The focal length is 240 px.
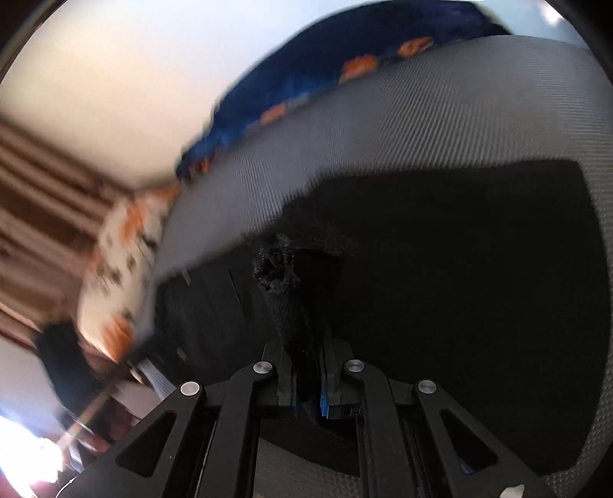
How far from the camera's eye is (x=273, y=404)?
0.214 ft

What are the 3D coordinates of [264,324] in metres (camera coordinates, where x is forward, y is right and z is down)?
(0.236, -0.042, 0.067)

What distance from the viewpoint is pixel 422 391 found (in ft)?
0.203

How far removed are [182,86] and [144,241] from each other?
1.573ft

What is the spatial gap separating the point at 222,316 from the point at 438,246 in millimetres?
256

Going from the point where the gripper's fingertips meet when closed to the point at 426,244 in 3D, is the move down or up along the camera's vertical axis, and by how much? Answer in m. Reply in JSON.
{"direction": "up", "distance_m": 0.048}

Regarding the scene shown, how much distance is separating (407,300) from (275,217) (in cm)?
19.9

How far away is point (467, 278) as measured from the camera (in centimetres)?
14.4

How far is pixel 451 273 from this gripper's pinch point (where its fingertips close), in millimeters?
115

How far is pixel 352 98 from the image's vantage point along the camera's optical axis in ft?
0.957

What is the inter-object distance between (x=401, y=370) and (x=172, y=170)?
3.099ft

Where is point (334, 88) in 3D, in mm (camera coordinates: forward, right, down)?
(325, 52, -293)

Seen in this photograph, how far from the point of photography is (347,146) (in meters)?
0.266

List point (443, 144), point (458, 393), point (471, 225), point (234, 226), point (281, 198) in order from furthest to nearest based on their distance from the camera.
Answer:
point (234, 226), point (281, 198), point (443, 144), point (471, 225), point (458, 393)

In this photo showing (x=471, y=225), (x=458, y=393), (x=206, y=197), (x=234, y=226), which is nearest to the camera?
(x=458, y=393)

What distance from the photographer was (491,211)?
0.142 m

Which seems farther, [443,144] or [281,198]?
[281,198]

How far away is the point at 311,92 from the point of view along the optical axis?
0.337 m

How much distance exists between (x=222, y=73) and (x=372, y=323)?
1.832 feet

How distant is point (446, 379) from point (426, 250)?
10.0 cm

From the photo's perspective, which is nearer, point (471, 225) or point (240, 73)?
point (471, 225)

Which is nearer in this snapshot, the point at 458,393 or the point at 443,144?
the point at 458,393

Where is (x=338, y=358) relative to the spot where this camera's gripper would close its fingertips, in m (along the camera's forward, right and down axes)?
(-0.042, 0.012, 0.003)

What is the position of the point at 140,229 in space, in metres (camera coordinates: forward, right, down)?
(0.646, -0.546, -0.099)

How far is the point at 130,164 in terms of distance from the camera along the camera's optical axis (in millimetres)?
727

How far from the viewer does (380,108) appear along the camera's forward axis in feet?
0.824

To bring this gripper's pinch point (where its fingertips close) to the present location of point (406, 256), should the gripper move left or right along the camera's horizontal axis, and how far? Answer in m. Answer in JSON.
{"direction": "right", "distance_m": 0.080}
